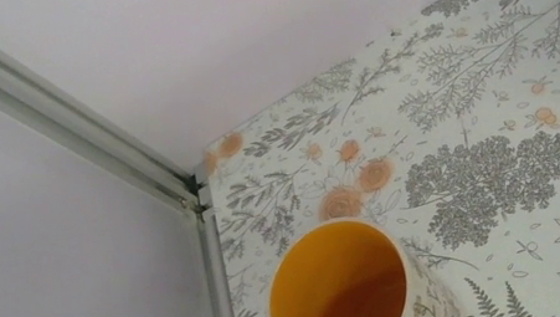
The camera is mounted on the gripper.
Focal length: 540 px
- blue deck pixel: not in this picture
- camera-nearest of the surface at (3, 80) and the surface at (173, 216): surface at (3, 80)
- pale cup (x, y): (356, 305)
